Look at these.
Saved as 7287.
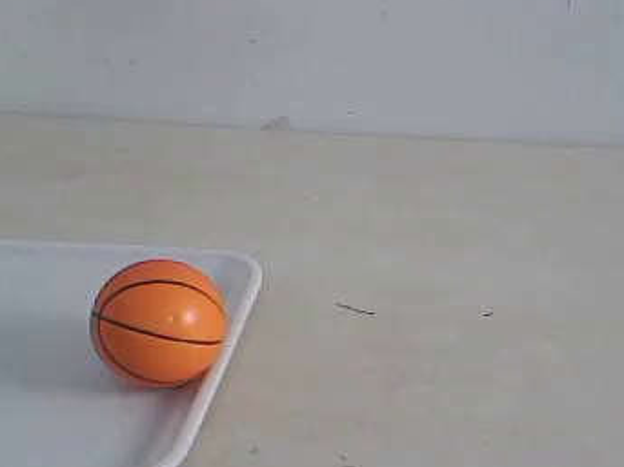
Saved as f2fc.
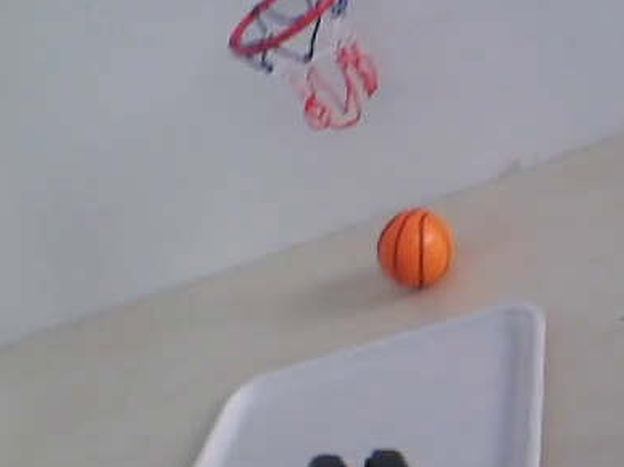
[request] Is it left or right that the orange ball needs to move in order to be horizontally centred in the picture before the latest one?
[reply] right
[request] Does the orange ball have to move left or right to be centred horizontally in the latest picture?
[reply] left
